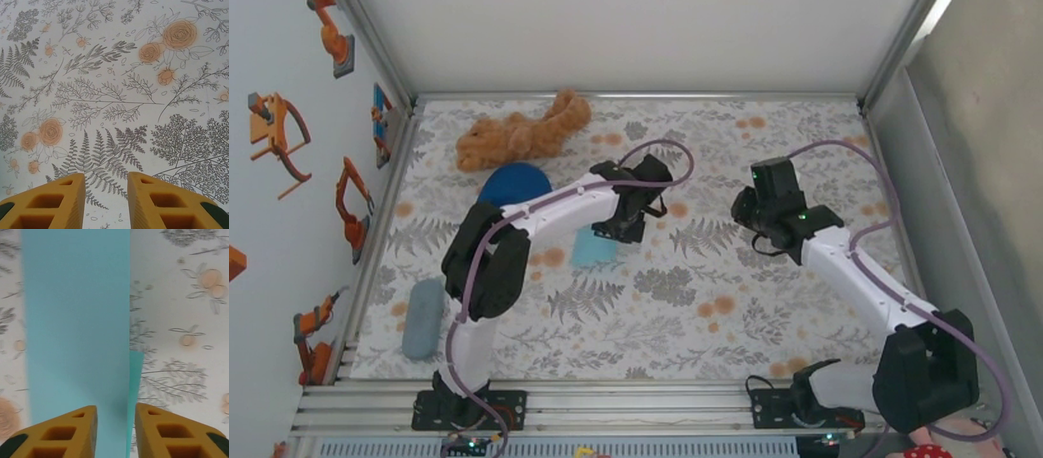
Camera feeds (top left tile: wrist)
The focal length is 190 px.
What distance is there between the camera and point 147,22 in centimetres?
25.1

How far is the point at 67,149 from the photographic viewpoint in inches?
10.06

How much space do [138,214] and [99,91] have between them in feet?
0.66

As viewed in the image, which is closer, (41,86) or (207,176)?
(207,176)

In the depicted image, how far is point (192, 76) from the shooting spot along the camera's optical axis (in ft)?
0.73

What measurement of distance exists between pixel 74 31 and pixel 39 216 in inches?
11.07

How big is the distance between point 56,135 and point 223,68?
22.5 cm

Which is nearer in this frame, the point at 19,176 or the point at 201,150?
the point at 201,150

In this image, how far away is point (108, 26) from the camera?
0.27 meters

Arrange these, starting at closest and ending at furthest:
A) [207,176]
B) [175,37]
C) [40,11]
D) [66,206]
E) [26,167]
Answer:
[66,206]
[207,176]
[175,37]
[26,167]
[40,11]

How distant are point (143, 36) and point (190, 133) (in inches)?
5.39

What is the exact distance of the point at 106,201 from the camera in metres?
0.23

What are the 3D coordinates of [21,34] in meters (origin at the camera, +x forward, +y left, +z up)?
(0.320, 0.163, 0.140)

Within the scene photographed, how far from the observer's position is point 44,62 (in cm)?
29.4

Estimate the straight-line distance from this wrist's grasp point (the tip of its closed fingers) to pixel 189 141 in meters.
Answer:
0.15

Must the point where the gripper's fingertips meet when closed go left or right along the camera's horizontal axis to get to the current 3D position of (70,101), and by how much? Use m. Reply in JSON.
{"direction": "left", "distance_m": 0.059}

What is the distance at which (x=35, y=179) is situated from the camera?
0.864 feet

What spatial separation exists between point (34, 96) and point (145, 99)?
0.568 feet

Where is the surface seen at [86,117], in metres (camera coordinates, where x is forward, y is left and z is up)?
(0.255, 0.038, -0.004)

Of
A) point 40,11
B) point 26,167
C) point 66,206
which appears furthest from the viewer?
point 40,11

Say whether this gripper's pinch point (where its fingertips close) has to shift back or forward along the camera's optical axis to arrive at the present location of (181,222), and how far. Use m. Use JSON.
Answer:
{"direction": "back", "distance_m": 0.032}

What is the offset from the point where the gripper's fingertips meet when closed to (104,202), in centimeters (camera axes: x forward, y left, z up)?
(13.5, 0.8, -7.4)

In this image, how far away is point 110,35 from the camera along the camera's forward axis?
0.27 m

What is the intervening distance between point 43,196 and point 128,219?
17.8cm

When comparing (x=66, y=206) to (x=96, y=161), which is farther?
(x=96, y=161)

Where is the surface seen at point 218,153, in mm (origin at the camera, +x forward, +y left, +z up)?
(201, -109, -41)

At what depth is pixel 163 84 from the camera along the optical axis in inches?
9.09
